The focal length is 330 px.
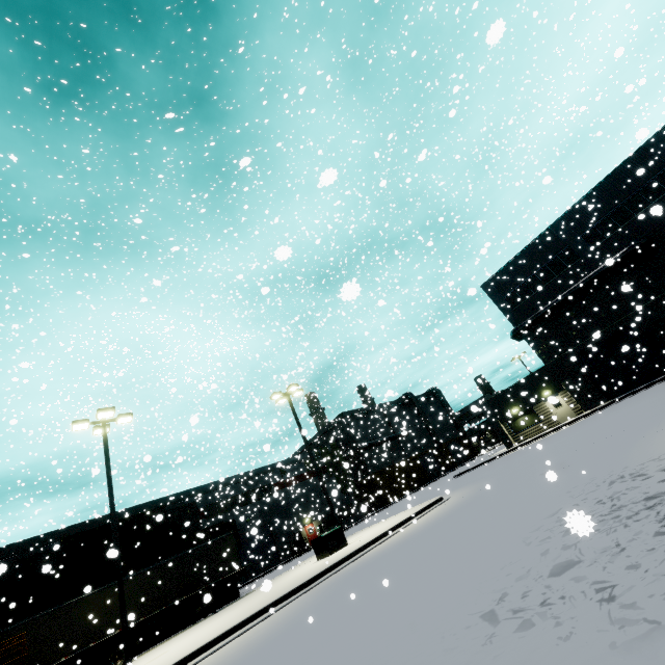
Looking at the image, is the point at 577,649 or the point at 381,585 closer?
the point at 577,649

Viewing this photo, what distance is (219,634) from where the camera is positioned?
10.2 m

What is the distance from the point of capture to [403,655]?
3.95m

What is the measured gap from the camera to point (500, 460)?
2759 centimetres

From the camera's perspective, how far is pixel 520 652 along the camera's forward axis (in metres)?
2.96

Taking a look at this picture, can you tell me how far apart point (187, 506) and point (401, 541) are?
24.3 metres

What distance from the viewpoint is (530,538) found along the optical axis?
572 centimetres

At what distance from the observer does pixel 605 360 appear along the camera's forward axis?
92.4 ft

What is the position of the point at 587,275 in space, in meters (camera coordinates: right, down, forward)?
(21.47, -4.77, 27.98)

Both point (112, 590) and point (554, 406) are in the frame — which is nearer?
point (112, 590)

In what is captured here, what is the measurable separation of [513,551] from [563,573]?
68.8 inches

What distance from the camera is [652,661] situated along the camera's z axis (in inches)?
87.0

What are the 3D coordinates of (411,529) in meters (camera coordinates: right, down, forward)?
(3.37, 8.35, 14.10)

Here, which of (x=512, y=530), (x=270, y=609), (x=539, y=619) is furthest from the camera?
(x=270, y=609)

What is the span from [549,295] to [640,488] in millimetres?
30282

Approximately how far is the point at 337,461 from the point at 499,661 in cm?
5090

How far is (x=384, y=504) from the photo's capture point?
50688 millimetres

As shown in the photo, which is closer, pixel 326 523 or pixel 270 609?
pixel 270 609

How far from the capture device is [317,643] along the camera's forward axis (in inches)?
233

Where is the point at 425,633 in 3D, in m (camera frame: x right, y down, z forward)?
(1.18, 3.81, 4.21)

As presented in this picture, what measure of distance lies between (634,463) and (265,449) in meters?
7.67

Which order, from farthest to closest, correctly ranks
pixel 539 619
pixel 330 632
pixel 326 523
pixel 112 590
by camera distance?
pixel 326 523 > pixel 112 590 > pixel 330 632 > pixel 539 619

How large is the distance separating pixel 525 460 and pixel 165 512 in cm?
2589
